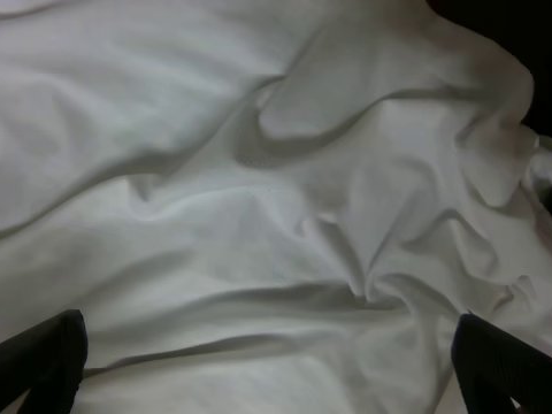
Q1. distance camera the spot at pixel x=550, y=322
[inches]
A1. 7.8 inches.

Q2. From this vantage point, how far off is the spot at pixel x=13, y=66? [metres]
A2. 0.206 metres.

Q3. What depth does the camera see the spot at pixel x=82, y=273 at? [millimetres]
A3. 233 millimetres.

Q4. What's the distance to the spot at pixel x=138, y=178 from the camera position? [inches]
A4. 8.4 inches.

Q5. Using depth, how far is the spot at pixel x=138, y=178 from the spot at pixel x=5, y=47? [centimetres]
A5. 10.4 centimetres.

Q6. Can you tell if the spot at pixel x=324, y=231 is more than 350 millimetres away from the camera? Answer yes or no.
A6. No.

